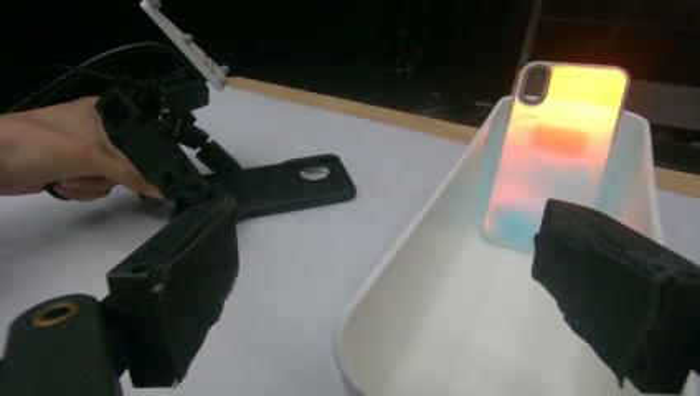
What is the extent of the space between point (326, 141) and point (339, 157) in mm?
46

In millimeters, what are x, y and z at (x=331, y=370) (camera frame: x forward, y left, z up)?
(203, 10, -98)

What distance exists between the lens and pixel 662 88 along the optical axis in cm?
129.3

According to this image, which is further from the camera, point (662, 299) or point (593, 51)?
point (593, 51)

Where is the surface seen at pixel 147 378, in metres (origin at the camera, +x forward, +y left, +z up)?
(0.067, 0.038, -0.034)

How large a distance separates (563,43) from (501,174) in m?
1.521

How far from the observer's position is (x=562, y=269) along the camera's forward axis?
0.084 metres

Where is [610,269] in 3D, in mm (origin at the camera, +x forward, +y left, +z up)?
(70, -52, -14)

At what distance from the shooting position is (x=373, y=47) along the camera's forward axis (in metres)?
1.468

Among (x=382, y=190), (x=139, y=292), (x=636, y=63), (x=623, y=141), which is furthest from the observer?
(x=636, y=63)

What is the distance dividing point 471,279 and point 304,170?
7.79 inches

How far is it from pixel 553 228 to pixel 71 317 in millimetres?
100

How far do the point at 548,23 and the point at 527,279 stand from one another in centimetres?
155.5

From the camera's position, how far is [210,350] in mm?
215

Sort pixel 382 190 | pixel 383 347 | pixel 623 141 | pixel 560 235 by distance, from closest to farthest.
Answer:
1. pixel 560 235
2. pixel 383 347
3. pixel 623 141
4. pixel 382 190

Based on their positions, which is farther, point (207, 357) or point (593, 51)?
point (593, 51)

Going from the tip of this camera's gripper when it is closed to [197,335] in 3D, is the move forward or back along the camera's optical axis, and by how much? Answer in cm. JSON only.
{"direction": "back", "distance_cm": 3.9}

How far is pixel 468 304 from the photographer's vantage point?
0.771 feet

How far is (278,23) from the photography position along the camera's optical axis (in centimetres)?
153.6

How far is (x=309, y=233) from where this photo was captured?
0.987 feet

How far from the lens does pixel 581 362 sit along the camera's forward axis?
19.9 centimetres

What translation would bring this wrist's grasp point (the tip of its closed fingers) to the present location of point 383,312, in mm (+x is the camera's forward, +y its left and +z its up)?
(39, -6, -42)

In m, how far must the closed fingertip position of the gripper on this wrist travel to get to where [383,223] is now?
0.199

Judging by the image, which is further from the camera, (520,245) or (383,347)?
(520,245)

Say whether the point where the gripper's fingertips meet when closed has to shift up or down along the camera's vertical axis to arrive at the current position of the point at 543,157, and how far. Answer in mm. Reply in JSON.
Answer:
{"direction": "up", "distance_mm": 37}

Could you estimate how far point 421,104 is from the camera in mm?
2113

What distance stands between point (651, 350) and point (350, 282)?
0.662ft
